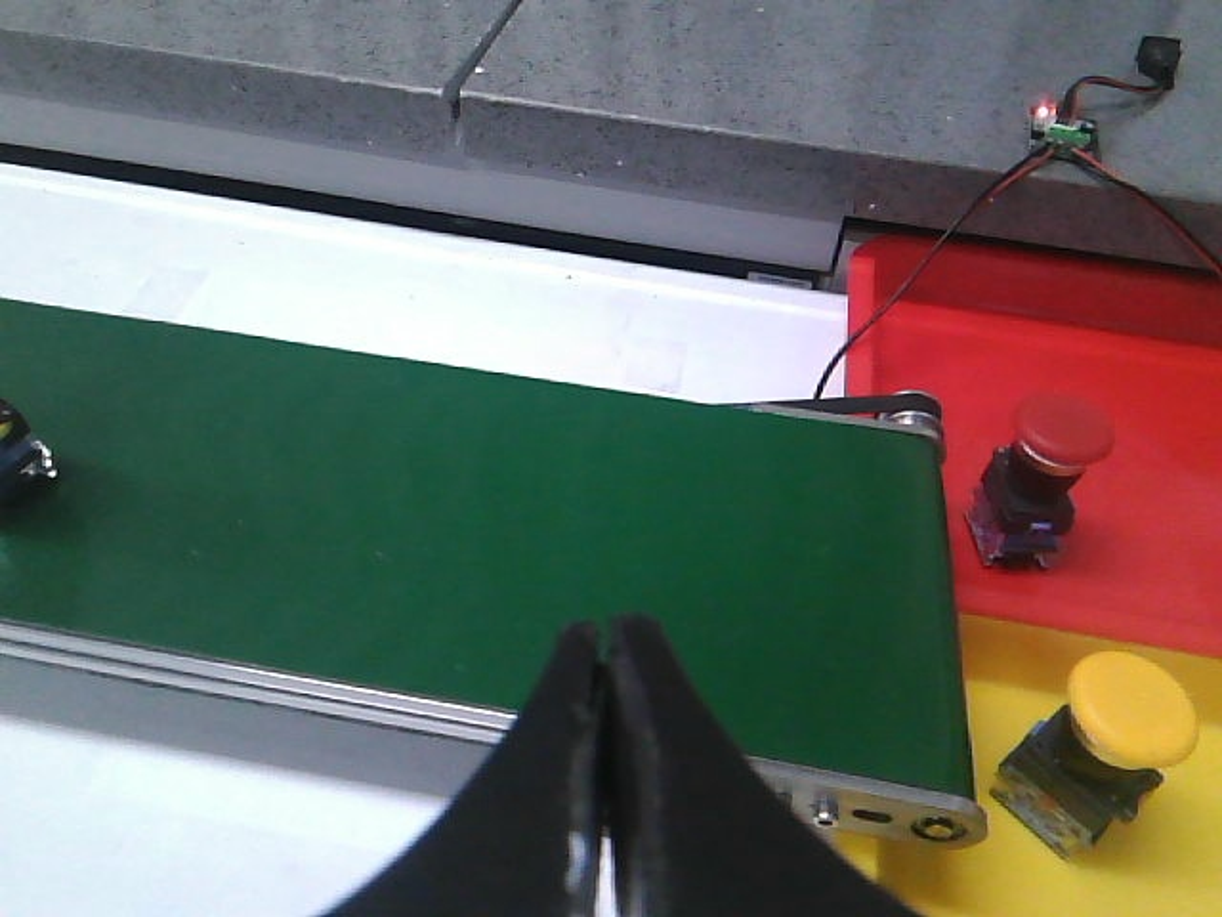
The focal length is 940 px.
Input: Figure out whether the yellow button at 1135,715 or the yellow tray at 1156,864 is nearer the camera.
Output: The yellow button is nearer.
